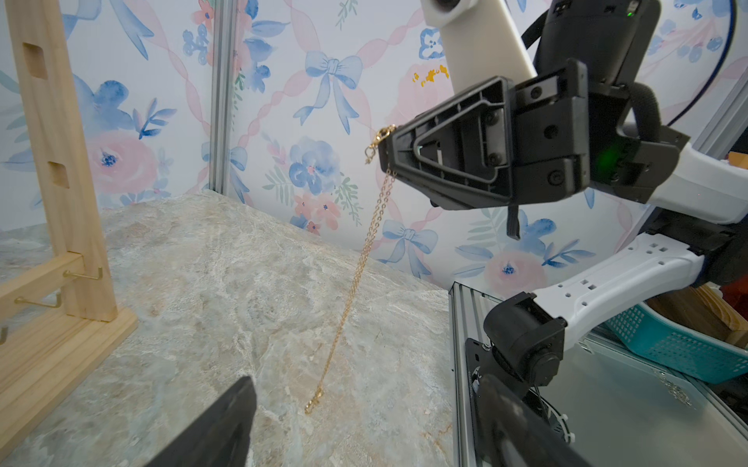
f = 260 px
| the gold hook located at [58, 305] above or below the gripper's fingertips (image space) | Above |
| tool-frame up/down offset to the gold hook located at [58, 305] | Down by 10 cm |
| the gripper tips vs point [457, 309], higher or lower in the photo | Lower |
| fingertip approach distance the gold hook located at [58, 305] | 16 cm |
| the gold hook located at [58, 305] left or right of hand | Left |
